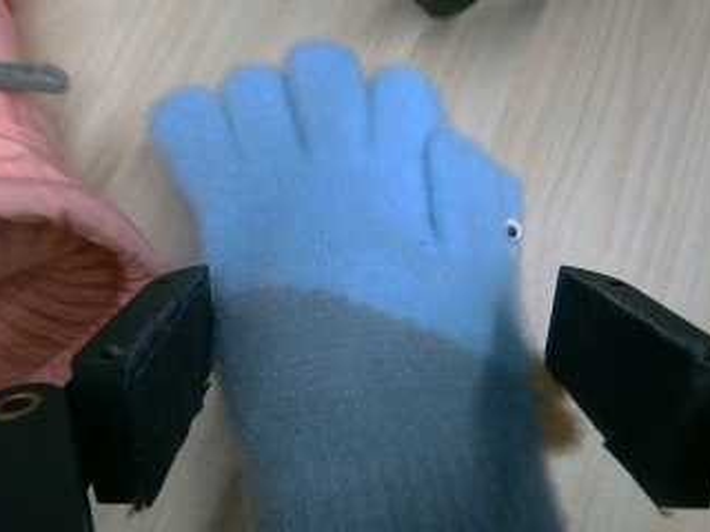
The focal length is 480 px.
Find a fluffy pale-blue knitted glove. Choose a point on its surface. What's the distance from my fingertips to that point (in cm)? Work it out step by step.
Where the fingertips would meet: at (380, 298), depth ≈ 11.4 cm
Fluffy pale-blue knitted glove: at (358, 207), depth ≈ 9.6 cm
Ahead = object depth - fingertip depth = 9.6 - 11.4 = -1.8 cm
Right of the fingertips ≈ -0.6 cm
Down from the fingertips ≈ -1.9 cm
Distance = √(ahead² + right² + down²) = √((-1.8)² + (-0.6)² + (-1.9)²) = 2.7 cm
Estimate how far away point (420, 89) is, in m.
0.118
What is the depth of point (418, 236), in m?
0.095
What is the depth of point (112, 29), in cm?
14.6
